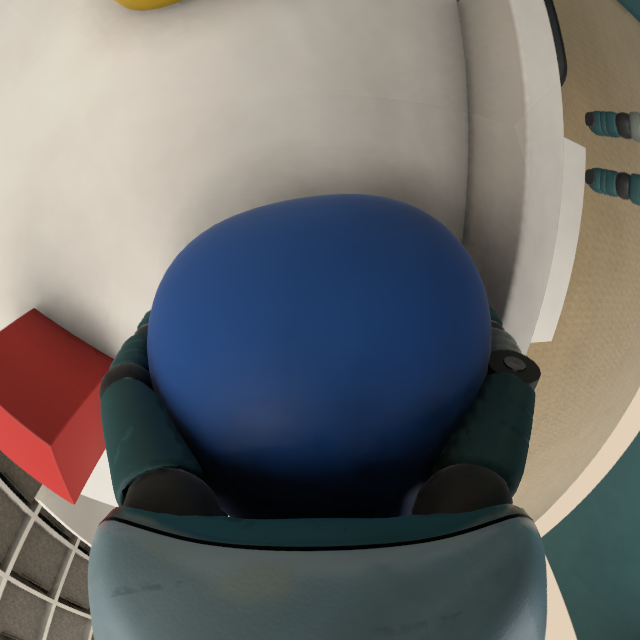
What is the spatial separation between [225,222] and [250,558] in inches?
3.23

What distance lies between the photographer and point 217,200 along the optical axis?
13.5cm

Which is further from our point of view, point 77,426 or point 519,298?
point 77,426

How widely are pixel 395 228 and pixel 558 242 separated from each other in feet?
1.536

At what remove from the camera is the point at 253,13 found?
86mm

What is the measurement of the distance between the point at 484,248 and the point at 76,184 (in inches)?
9.58

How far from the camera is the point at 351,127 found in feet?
0.395

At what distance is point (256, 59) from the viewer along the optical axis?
101 mm

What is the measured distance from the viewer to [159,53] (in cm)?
9.2

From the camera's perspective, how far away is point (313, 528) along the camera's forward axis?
0.032 metres

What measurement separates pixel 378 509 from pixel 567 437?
1.876m

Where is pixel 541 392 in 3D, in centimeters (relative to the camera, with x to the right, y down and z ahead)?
(92.0, 30.1, 91.7)

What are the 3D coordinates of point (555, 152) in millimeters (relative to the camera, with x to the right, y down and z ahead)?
(102, -72, 79)

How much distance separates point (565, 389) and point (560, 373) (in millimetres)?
145

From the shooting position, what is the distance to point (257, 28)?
0.301 ft

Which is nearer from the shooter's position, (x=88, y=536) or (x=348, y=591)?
(x=348, y=591)

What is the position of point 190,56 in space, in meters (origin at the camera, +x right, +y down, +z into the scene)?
(-0.070, -0.141, 0.096)

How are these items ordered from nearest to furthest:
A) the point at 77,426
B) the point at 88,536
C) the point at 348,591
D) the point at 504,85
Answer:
the point at 348,591 → the point at 504,85 → the point at 77,426 → the point at 88,536

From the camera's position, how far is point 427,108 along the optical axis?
0.114 meters

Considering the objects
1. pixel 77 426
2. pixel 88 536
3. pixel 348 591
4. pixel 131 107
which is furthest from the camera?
pixel 88 536

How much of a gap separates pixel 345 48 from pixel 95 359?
0.253 meters

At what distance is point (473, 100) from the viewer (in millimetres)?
107

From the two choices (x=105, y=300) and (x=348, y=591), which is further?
(x=105, y=300)
